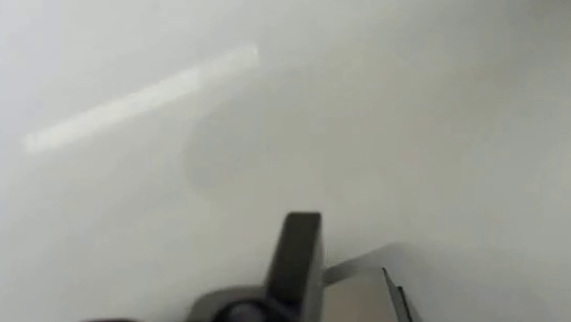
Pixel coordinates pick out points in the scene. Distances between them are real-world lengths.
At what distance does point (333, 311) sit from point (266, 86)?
0.139 m

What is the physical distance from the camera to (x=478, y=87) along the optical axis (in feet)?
1.184

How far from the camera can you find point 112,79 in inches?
12.96

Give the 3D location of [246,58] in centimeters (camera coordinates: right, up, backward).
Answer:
(-1.6, 4.4, -33.0)

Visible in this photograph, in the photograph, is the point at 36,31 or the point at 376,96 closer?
the point at 36,31

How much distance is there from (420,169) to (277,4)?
0.132 meters

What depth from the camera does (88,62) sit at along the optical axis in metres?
0.322

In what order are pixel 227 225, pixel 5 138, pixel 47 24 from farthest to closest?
pixel 227 225, pixel 5 138, pixel 47 24

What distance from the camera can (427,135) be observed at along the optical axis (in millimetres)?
380

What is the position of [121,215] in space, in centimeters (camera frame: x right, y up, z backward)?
(-7.9, -2.7, -39.0)

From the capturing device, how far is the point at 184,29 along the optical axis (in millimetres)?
316

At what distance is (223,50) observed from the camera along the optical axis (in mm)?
326

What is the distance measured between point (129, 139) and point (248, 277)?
0.127 meters

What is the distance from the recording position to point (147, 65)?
0.326 m

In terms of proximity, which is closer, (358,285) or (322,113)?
(322,113)

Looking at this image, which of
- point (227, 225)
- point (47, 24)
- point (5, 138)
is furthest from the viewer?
point (227, 225)

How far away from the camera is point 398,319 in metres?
0.403

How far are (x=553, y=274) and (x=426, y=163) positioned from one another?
0.162m

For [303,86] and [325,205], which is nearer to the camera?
[303,86]

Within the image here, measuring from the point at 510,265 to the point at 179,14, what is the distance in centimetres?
28.1

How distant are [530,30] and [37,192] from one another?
23.9 centimetres

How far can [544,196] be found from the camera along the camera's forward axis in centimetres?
43.1

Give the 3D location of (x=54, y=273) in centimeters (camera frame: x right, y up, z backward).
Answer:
(-11.7, -5.8, -41.4)
